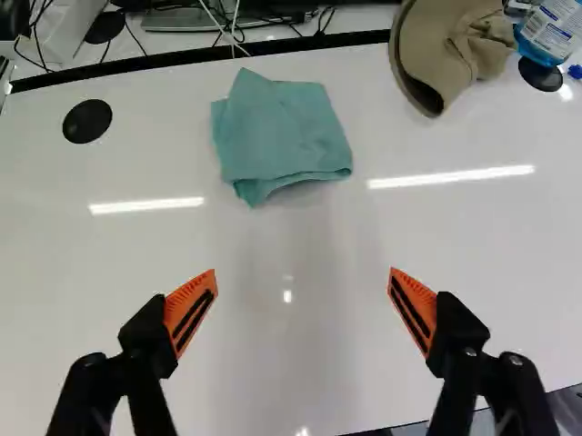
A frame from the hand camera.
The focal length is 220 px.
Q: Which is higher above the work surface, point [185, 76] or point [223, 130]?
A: point [223, 130]
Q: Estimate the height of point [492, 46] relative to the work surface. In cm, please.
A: about 4.6 cm
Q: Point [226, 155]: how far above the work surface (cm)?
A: about 2.6 cm
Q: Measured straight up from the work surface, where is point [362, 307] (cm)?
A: about 0.0 cm
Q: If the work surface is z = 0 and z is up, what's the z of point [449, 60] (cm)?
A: about 3.1 cm
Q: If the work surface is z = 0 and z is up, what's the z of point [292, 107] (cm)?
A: about 2.4 cm
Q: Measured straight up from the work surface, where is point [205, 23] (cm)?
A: about 1.7 cm
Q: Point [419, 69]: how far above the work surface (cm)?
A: about 1.9 cm
